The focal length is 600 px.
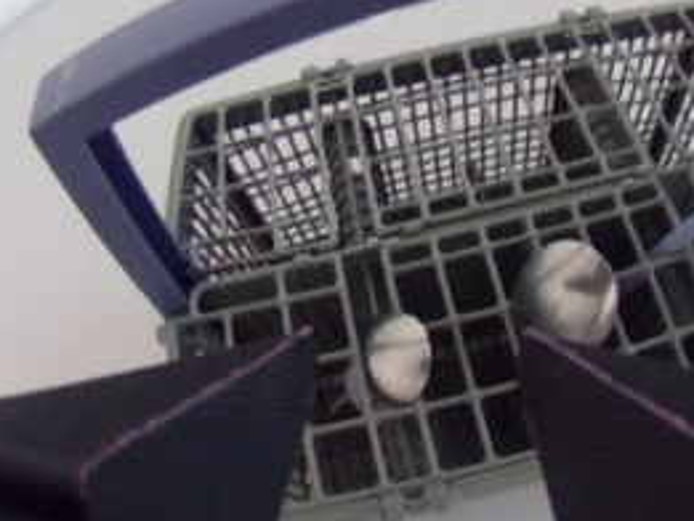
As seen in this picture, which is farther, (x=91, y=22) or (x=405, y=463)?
(x=91, y=22)

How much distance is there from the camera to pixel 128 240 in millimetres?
138

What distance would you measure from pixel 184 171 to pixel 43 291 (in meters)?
0.20

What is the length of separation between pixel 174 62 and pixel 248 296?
9.1 centimetres

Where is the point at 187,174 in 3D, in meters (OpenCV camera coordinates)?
(-0.056, -0.029, 0.203)

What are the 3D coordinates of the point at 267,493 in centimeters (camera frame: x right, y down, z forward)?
(-1.3, 3.8, 9.2)

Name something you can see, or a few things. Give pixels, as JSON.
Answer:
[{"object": "basket", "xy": [469, 120]}]

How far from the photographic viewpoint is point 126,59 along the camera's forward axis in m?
0.10

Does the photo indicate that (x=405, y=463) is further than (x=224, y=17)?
Yes

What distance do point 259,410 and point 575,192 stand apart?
0.12 metres

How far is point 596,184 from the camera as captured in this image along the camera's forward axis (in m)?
0.16

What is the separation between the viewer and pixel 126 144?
38.2cm

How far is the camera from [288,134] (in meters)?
0.21

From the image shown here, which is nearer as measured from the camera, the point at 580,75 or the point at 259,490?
the point at 259,490

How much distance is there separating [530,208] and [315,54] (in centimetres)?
26.4

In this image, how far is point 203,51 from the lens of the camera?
3.76 inches

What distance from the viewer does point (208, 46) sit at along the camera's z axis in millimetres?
95

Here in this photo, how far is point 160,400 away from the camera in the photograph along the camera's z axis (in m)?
0.07
